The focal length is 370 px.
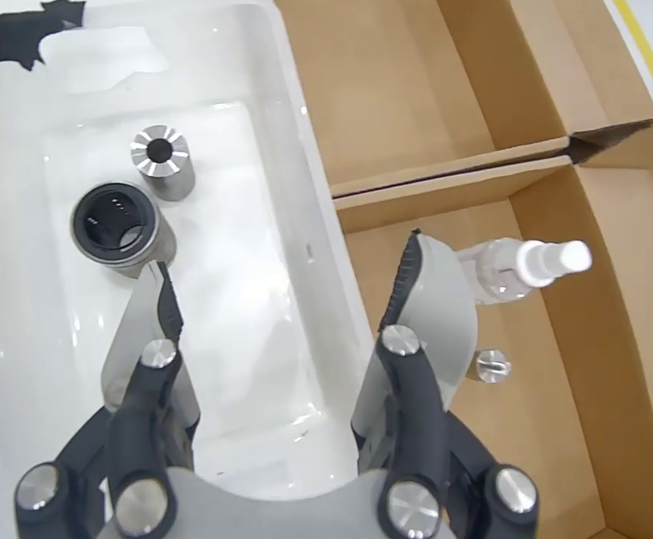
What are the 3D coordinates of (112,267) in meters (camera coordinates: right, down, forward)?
(-0.129, -0.001, 0.205)

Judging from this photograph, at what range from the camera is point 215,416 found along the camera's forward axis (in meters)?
0.261

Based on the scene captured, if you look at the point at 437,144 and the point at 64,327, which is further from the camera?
the point at 437,144

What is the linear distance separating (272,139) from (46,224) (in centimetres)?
18.2

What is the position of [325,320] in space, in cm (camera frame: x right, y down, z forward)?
(-0.3, 3.4, 24.5)

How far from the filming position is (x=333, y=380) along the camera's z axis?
26.6 cm

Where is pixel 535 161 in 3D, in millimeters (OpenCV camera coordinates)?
(154, -81, 276)

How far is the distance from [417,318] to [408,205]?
7.32 inches

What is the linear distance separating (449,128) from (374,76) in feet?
0.276

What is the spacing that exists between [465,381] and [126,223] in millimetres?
295

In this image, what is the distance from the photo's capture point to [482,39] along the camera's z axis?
0.327m

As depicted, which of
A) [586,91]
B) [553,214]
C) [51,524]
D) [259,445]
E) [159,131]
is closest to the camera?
[51,524]

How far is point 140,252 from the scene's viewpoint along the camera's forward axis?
0.201m

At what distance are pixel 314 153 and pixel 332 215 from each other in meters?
0.038

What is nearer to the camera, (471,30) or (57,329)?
(57,329)

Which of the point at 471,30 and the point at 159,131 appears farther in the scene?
the point at 471,30

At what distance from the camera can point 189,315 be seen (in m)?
0.267

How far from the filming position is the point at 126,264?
20.3 centimetres

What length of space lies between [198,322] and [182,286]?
30 millimetres

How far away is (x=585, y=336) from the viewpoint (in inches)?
12.11

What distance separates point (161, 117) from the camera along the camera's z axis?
282 millimetres

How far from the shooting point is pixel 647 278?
311mm

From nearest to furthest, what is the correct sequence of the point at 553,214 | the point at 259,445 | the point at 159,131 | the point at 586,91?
1. the point at 159,131
2. the point at 259,445
3. the point at 553,214
4. the point at 586,91
